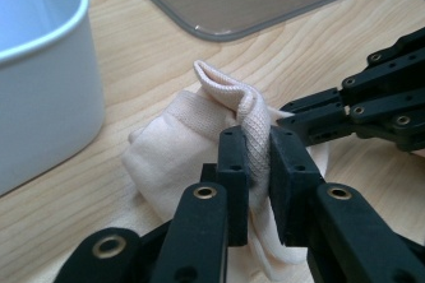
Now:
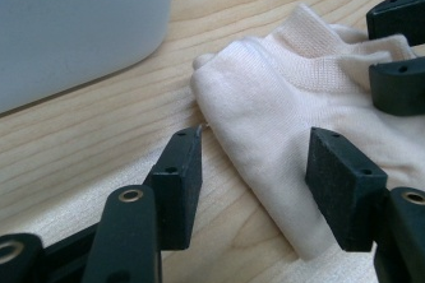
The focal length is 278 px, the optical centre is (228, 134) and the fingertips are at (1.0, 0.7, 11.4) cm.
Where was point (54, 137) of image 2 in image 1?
[7, 230]
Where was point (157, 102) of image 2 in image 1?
[99, 184]
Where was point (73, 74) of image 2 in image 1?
[20, 175]
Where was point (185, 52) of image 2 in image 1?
[123, 133]
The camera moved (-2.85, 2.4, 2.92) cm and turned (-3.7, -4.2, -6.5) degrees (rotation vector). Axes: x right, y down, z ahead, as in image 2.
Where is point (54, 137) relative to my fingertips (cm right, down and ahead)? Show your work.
Same point in image 1: (7, 230)
Lens distortion: small
With the camera's turn undone = (7, 230) rotated by (3.7, 4.2, 6.5) degrees = (34, 183)
Disparity in y = 183 - 137 = 46 px
Pixels from centre = 183 - 134 = 49 px
Depth = (focal length * move down - pixels from centre * move ahead) / disparity = (278 * 2.4 - 49 * 2.92) / 46 = (667.2 - 143.08) / 46 = 524.12 / 46 = 11.4 cm
Right of the camera = (x - centre x) * depth / focal length = (54 - 228) * 11.4 / 278 = -7.1 cm
Down from the camera = (y - centre y) * depth / focal length = (137 - 134) * 11.4 / 278 = 0.1 cm
From the fingertips = (right, down, depth) - fingertips = (-7.1, 0.1, 11.4) - (1.0, 0.7, 11.4) = (-8.1, -0.6, 0.0) cm
Between the fingers? no
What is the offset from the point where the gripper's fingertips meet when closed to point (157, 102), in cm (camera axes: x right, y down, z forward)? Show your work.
Same point in image 1: (99, 184)
Lens distortion: small
With the camera's turn undone = (99, 184) rotated by (3.7, 4.2, 6.5) degrees = (120, 151)
Disparity in y = 151 - 102 = 49 px
Pixels from centre = 151 - 134 = 17 px
Depth = (focal length * move down - pixels from centre * move ahead) / disparity = (278 * 2.4 - 17 * 2.92) / 49 = (667.2 - 49.64) / 49 = 617.56 / 49 = 12.6 cm
Right of the camera = (x - centre x) * depth / focal length = (157 - 228) * 12.6 / 278 = -3.2 cm
Down from the camera = (y - centre y) * depth / focal length = (102 - 134) * 12.6 / 278 = -1.5 cm
From the fingertips = (right, down, depth) - fingertips = (-3.2, -1.5, 12.6) - (1.0, 0.7, 11.4) = (-4.2, -2.2, 1.2) cm
Between the fingers? no
